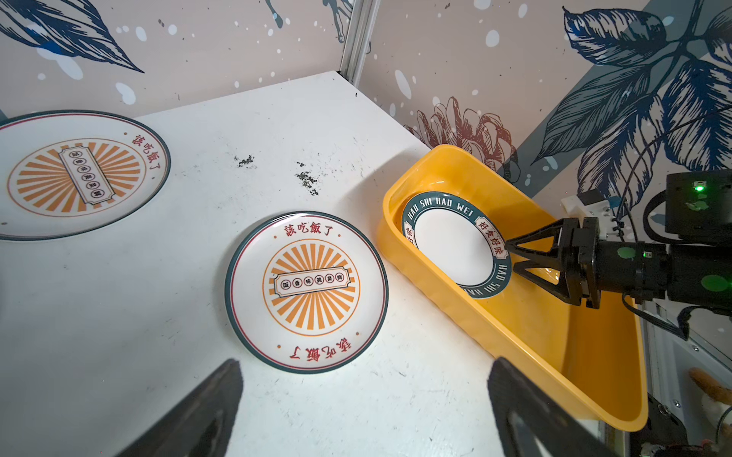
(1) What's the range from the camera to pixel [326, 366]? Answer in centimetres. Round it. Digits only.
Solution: 25
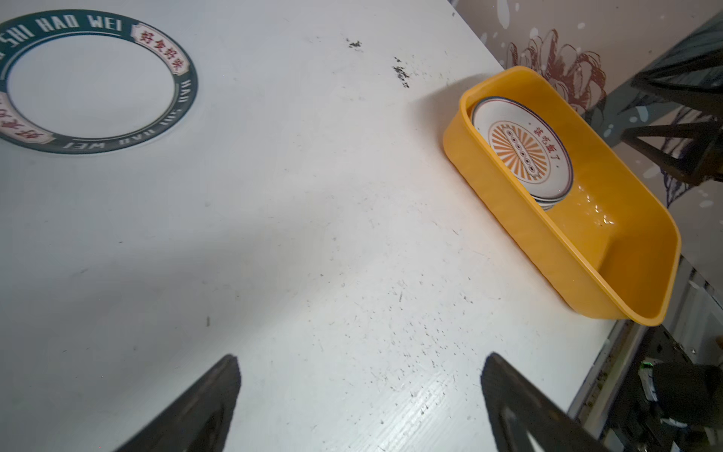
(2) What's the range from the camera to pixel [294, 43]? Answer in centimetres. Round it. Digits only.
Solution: 39
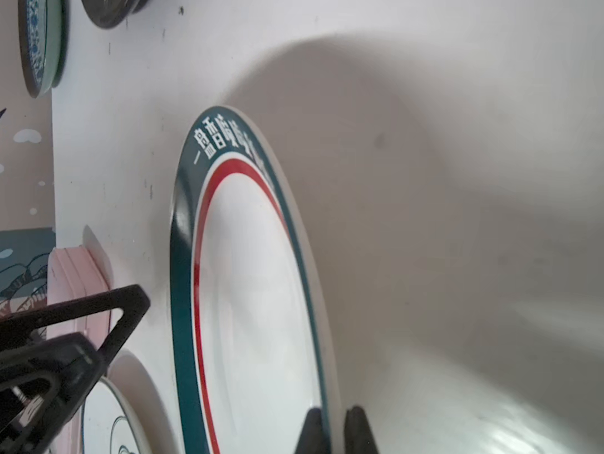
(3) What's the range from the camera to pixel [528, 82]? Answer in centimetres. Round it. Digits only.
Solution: 8
